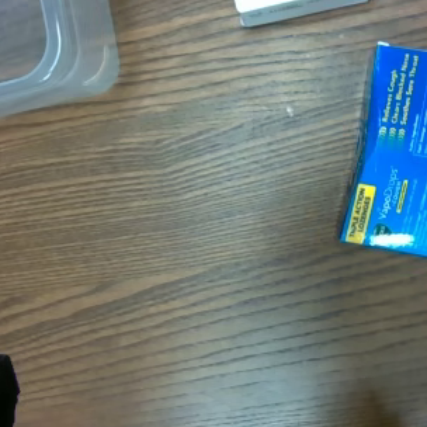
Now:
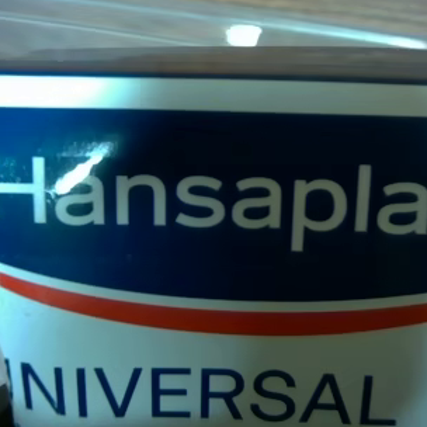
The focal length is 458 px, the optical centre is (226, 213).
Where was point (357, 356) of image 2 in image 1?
out of view
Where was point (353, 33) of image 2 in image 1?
out of view
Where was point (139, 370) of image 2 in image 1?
out of view
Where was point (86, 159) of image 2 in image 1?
out of view
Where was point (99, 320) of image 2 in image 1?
out of view
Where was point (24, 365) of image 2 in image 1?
moved
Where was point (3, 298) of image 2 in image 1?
out of view
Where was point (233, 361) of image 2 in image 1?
out of view
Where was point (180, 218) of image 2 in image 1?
out of view
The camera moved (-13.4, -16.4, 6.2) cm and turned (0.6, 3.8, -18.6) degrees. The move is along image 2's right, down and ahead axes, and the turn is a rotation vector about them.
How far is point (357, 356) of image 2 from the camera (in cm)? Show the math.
Match in image 1: out of view, so can't triangulate
Depth by eye: about 5.7 cm
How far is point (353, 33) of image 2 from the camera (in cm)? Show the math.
Match in image 1: out of view, so can't triangulate
Depth by eye: about 22.6 cm
